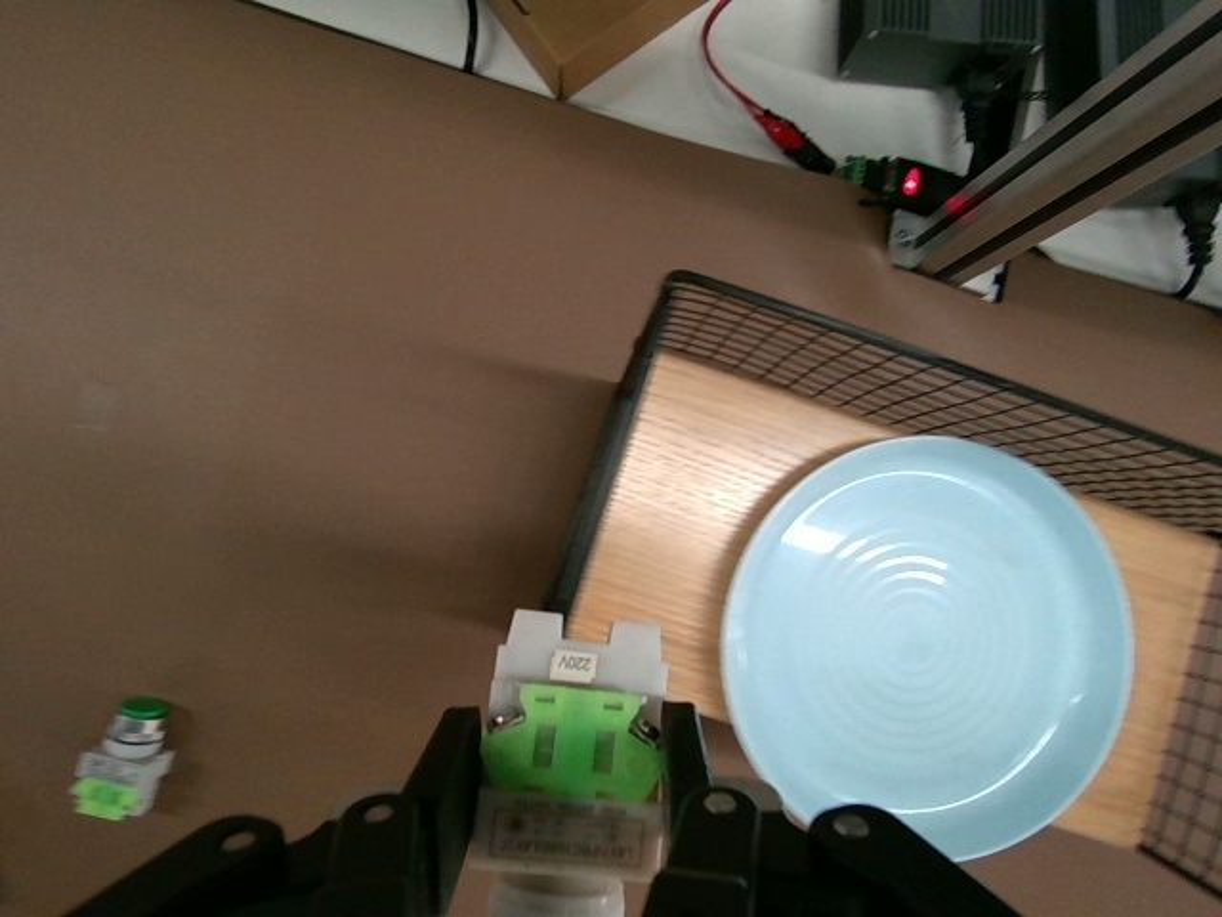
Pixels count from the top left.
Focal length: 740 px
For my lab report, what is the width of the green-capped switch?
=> Probably around 4.1 cm.
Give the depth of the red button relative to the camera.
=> The camera is 14.8 cm from the red button.
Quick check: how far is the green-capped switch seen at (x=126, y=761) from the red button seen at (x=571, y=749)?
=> Looks like 42.3 cm.
